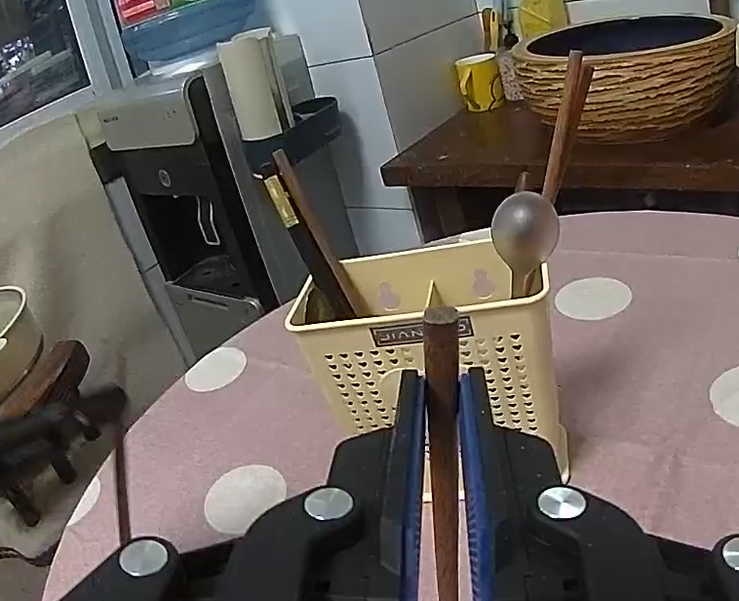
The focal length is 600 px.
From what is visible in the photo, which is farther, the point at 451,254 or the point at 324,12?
the point at 324,12

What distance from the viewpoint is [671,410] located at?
0.382 meters

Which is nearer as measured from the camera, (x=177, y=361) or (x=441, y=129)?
(x=441, y=129)

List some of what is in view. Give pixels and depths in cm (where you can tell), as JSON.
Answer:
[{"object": "metal spoon", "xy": [525, 225], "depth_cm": 30.1}, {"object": "basin", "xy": [620, 74], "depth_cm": 71.5}, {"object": "water dispenser", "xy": [186, 152]}]

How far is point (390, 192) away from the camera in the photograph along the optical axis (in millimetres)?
1125

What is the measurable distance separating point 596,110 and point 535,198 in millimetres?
563

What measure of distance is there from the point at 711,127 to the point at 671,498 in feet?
2.196

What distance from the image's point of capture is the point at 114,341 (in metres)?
1.185

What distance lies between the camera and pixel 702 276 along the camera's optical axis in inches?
19.43

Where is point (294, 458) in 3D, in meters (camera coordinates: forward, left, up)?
(0.464, 0.061, -0.125)

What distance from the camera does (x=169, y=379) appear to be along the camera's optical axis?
1302mm

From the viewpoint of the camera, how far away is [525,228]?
0.989 feet

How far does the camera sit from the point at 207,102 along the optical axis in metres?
0.902

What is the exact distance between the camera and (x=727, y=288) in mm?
467

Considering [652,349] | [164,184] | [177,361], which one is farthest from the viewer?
[177,361]

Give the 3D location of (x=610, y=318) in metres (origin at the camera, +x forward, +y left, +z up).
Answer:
(0.492, -0.208, -0.019)

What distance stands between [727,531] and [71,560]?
0.470 m

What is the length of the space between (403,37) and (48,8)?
0.760m
